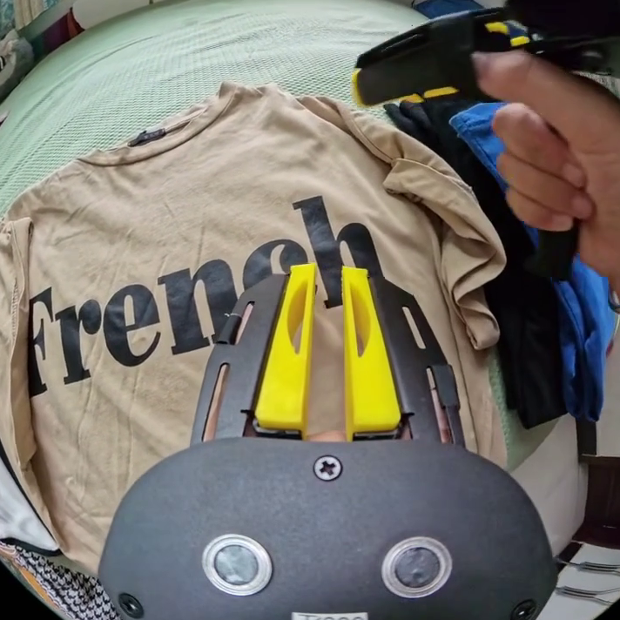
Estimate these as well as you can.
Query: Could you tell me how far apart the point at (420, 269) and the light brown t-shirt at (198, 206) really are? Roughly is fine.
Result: 232 mm
